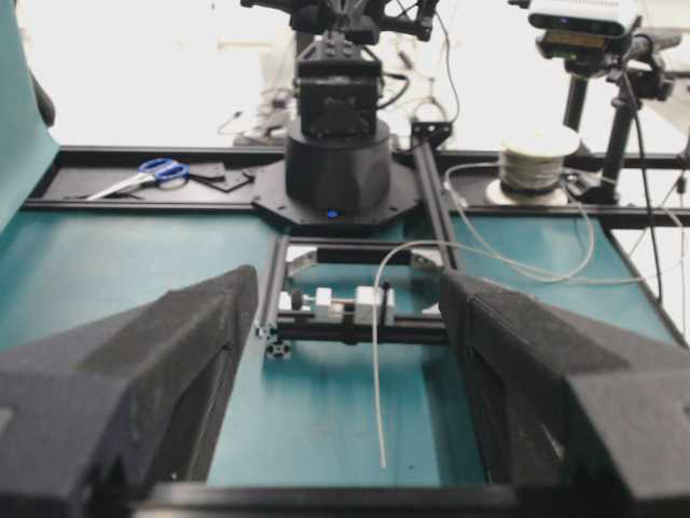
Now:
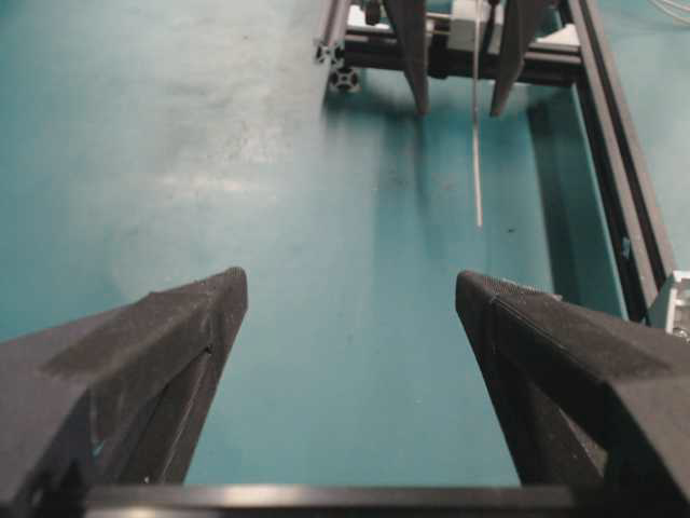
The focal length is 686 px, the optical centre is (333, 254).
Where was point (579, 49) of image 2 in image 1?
hidden
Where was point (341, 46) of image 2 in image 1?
[274, 327]
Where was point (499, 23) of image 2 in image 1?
[391, 304]
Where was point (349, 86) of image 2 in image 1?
[283, 354]
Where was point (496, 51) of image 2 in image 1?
[391, 324]
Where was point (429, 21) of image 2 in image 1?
[338, 304]
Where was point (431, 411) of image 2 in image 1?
out of view
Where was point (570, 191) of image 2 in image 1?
[455, 430]
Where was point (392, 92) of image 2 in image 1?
[316, 356]
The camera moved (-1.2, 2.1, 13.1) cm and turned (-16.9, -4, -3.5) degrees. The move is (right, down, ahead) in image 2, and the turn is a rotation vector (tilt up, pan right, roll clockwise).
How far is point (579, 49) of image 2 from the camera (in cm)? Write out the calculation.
Match in image 1: hidden, so can't triangulate
Estimated depth: about 44.5 cm
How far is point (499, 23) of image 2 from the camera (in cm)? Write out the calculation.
Match in image 1: (391, 304)
Lens distortion: small
Without the rotation = (391, 304) rotated by (16.9, 4, 3.5) degrees = (445, 104)
Disparity in y = 104 - 23 = 81 px
Pixels from centre = 104 - 254 = -150 px
Depth = (focal length * move down - pixels from centre * move ahead) / disparity = (686 * 2.1 - (-150) * 13.1) / 81 = (1440.6 - (-1965)) / 81 = 3405.6 / 81 = 42.0 cm
